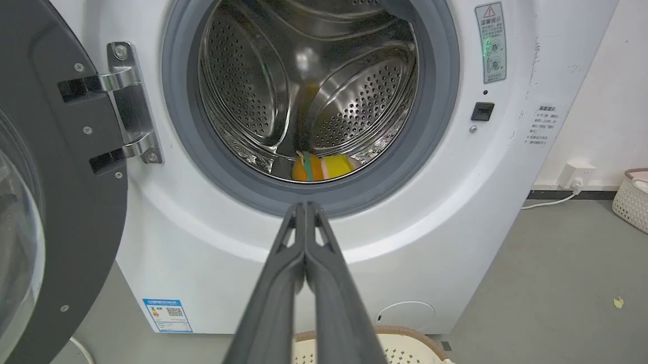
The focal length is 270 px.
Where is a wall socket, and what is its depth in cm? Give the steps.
Location: (577, 169)
Edges: (569, 188), (583, 161)
Size in pixels = sqrt((583 - 569)^2 + (188 - 161)^2) = 30 px
True size ≈ 10.7 cm
Depth = focal length * true size / size in pixels = 270 * 10.7 / 30 = 96.3 cm
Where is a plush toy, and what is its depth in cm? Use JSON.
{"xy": [312, 169], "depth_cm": 60.3}
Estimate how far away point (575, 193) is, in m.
0.973
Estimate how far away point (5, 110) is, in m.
0.207
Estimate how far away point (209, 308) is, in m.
0.502
